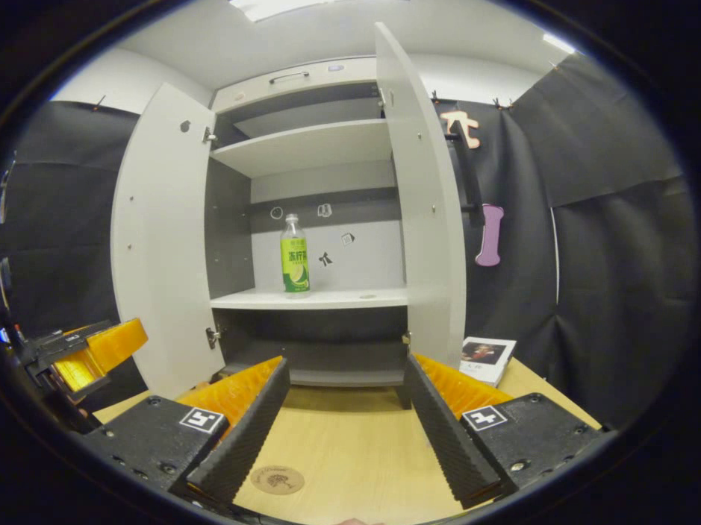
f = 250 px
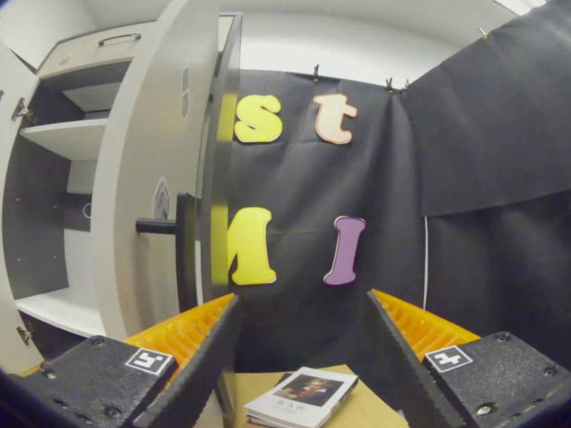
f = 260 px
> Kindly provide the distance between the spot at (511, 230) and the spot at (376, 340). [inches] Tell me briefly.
About 26.5 inches.
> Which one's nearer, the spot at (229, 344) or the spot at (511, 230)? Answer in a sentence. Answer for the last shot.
It looks like the spot at (229, 344) is nearer.
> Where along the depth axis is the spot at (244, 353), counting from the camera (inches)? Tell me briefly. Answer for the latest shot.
Looks like 30.8 inches.
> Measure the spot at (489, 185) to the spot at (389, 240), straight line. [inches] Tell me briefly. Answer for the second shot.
Around 15.8 inches.
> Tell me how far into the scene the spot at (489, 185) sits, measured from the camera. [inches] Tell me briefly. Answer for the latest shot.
Estimated at 21.3 inches.
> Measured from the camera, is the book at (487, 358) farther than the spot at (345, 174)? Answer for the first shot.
no
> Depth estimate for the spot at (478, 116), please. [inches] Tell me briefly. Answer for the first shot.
30.3 inches from the camera.
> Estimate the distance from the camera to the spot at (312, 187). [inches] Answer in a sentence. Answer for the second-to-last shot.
I'd say 27.0 inches.
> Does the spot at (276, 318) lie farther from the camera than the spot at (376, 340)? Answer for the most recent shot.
yes
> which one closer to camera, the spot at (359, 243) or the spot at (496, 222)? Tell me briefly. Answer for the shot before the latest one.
The spot at (359, 243), it seems.
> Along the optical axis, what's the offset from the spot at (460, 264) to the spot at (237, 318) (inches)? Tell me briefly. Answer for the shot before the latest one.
by 16.5 inches
